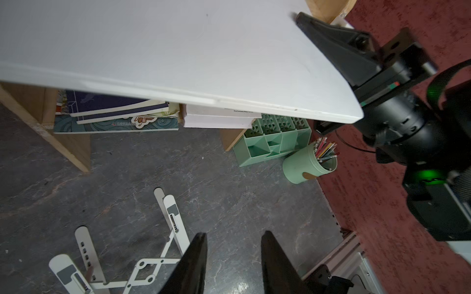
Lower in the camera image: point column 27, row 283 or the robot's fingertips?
point column 27, row 283
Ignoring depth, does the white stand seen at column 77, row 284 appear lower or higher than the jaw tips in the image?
lower
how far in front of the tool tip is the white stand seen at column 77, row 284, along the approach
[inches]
3.1 inches
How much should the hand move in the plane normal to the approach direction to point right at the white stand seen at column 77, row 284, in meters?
0.250 meters left, 0.216 meters down
